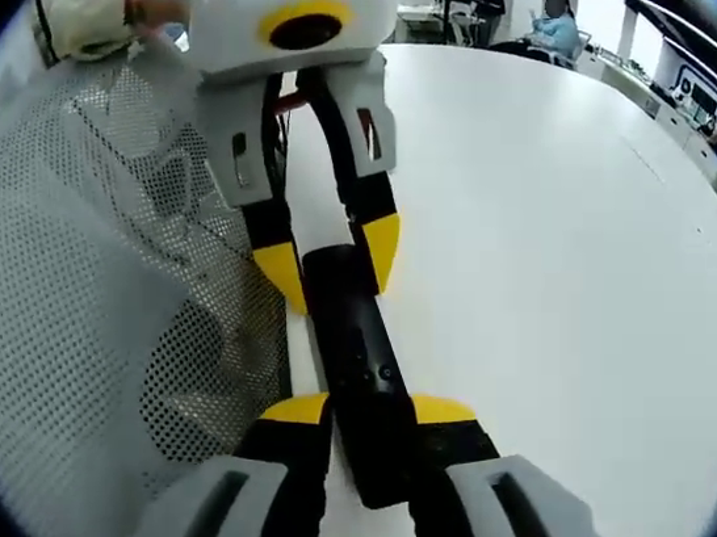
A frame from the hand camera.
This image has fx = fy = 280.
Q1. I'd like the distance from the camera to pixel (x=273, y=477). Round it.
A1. 0.05 metres

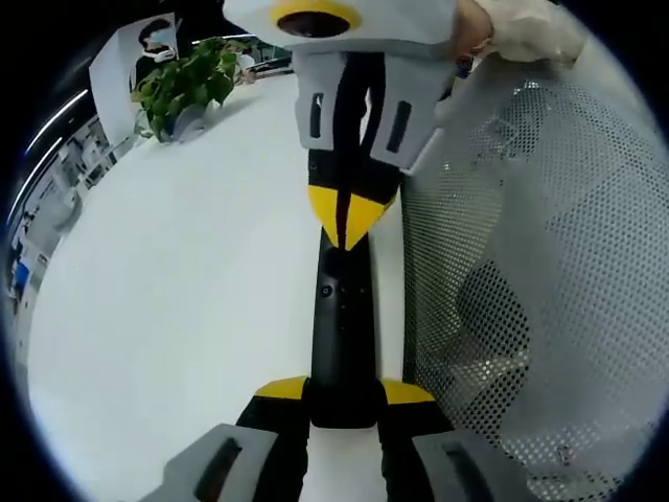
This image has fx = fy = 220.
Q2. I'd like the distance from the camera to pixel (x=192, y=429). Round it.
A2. 0.10 metres

